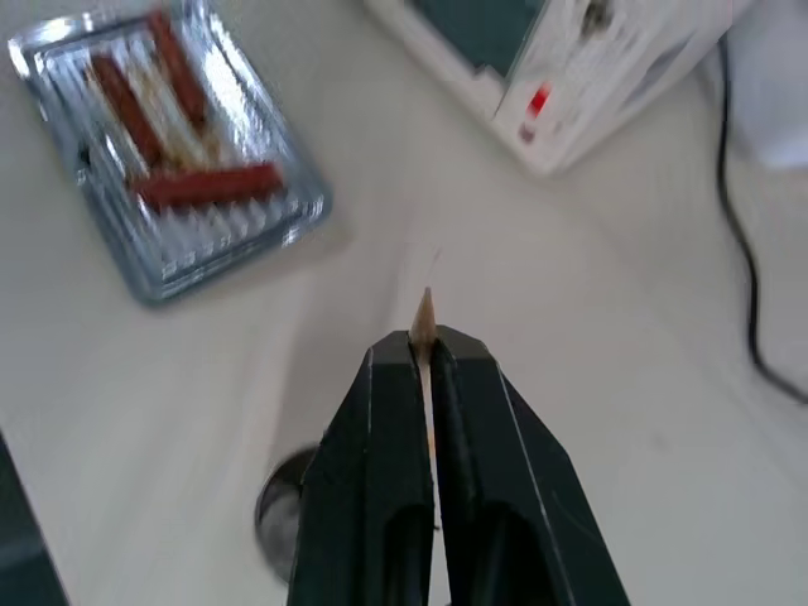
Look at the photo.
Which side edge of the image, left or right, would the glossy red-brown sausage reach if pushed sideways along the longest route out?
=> right
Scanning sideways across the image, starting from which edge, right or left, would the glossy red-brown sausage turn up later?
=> right
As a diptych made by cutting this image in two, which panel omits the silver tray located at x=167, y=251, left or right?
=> right
